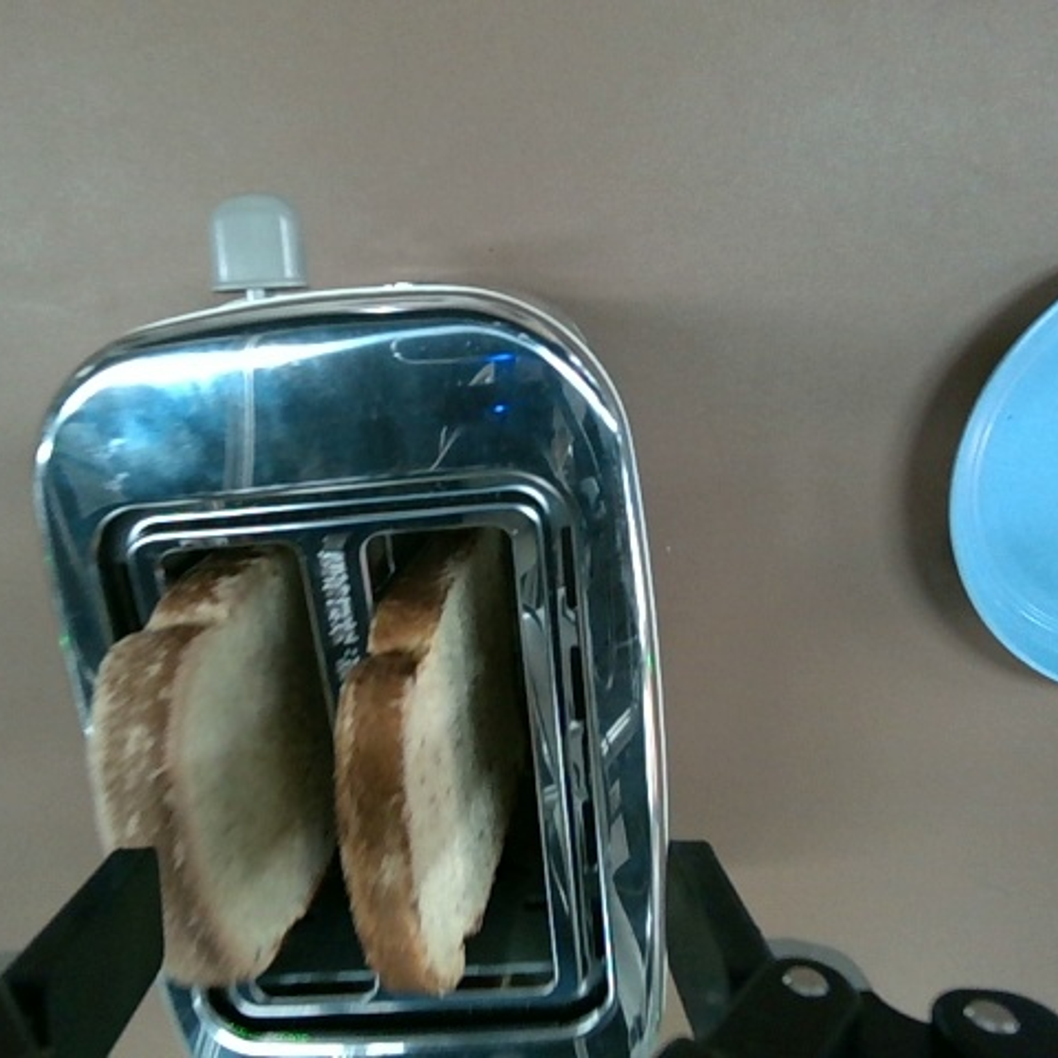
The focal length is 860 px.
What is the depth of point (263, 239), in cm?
23.7
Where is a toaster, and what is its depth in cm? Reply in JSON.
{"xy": [336, 428], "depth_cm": 19.7}
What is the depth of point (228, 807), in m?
0.200
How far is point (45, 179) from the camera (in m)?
0.359
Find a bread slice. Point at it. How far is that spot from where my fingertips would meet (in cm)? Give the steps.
Where the fingertips would meet: pixel (418, 861), depth ~ 16.4 cm
Bread slice: pixel (212, 737), depth ~ 19.4 cm
Forward = object depth - fingertip depth = 19.4 - 16.4 = 3.0 cm
Right of the fingertips ~ -4.9 cm
Down from the fingertips ~ -1.7 cm
Distance = sqrt(forward**2 + right**2 + down**2) = sqrt(3.0**2 + (-4.9)**2 + (-1.7)**2) = 6.0 cm
